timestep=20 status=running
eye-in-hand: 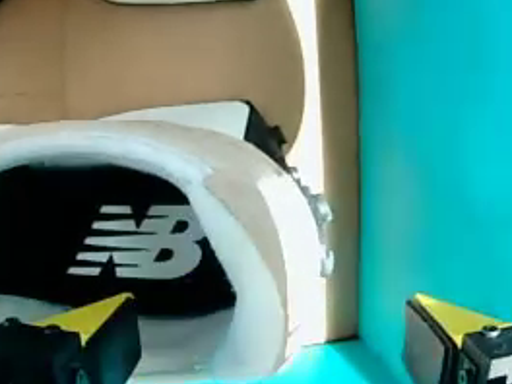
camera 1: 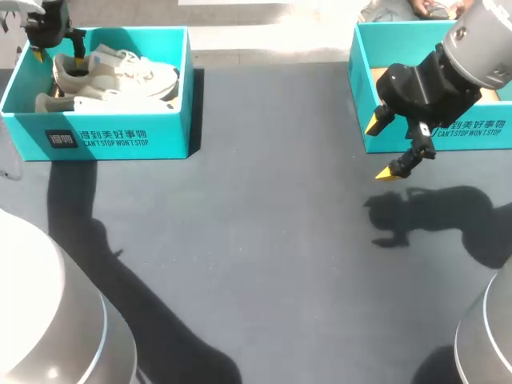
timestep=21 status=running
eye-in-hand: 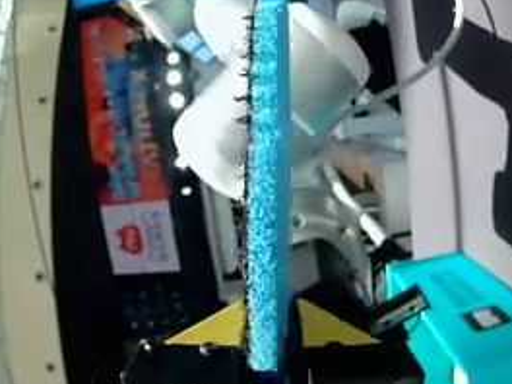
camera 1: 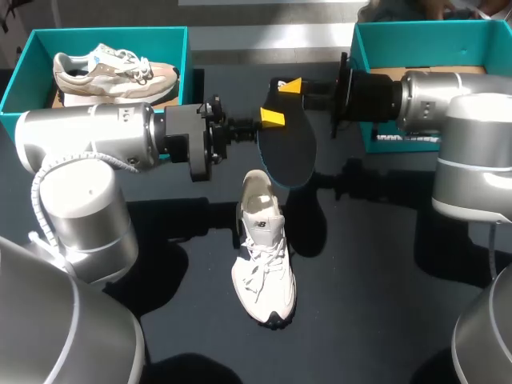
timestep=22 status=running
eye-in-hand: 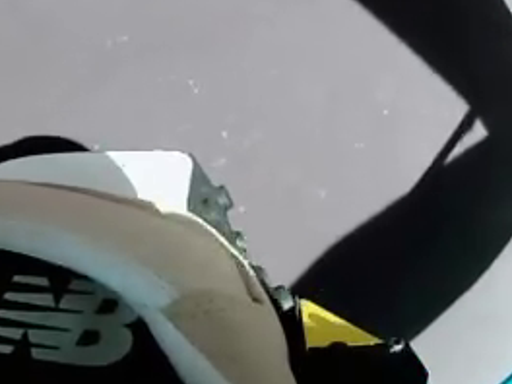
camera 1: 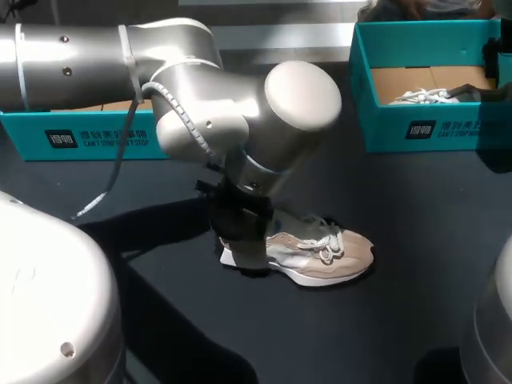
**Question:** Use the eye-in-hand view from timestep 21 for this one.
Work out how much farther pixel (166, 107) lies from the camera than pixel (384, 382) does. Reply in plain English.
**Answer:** The depth of pixel (166, 107) exceeds that of pixel (384, 382) by 595.2 cm.

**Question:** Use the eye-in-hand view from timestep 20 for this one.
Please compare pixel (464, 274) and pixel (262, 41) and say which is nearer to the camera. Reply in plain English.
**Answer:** Looking at pixel (464, 274) and pixel (262, 41), what sits nearer the lens is pixel (464, 274).

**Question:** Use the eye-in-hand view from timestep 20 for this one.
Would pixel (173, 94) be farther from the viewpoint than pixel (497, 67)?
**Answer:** yes

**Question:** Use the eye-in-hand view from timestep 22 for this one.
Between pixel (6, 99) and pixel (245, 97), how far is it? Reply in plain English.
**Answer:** In the real scene, pixel (245, 97) and pixel (6, 99) are separated by 10.9 cm, point to point.

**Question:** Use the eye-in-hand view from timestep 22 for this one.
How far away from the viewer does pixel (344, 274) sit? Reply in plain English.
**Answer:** The distance from the camera to pixel (344, 274) comes out to 22.0 cm.

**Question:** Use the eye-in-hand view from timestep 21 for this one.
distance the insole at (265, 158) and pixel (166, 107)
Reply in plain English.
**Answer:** The distance from the insole at (265, 158) to pixel (166, 107) is 622.5 cm.

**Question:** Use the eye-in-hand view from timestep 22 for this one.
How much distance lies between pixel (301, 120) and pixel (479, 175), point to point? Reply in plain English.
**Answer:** Pixel (301, 120) and pixel (479, 175) sit about 14.0 cm from each other.

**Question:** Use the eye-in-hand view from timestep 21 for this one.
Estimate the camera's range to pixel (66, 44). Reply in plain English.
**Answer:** Measured from the camera, pixel (66, 44) is 564.4 cm away.

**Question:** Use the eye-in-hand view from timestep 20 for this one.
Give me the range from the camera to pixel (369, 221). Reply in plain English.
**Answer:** From the lens, pixel (369, 221) is about 19.6 cm away.

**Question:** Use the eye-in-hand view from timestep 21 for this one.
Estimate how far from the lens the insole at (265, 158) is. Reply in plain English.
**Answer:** Looking through the camera, the insole at (265, 158) is about 8.8 cm away.

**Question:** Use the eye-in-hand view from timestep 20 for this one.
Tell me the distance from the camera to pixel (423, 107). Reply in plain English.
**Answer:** In camera coordinates, pixel (423, 107) has a depth of 13.6 cm.

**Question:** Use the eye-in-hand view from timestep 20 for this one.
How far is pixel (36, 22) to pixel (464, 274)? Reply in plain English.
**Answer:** distance from pixel (36, 22) to pixel (464, 274) is roughly 21.3 cm

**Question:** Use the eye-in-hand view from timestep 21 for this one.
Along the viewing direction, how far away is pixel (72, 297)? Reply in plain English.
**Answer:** Along the camera's viewing axis, pixel (72, 297) is 575.1 cm out.

